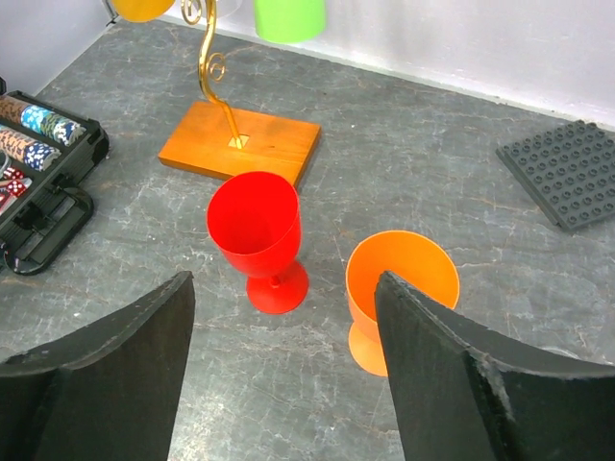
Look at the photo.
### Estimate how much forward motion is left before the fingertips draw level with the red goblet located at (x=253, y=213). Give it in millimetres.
about 189 mm

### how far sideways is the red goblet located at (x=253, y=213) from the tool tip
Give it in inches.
1.3 in to the left

